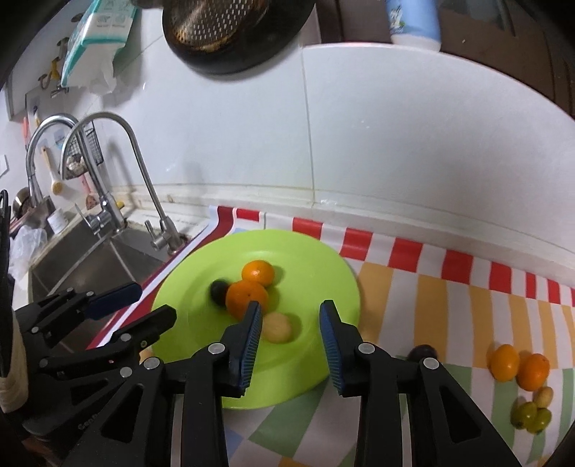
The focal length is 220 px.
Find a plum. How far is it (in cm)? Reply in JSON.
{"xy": [218, 291], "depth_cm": 22.4}
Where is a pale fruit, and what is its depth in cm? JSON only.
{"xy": [275, 326], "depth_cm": 17.7}
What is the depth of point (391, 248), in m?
0.25
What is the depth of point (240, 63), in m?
0.19
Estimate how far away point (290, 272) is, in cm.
24.8
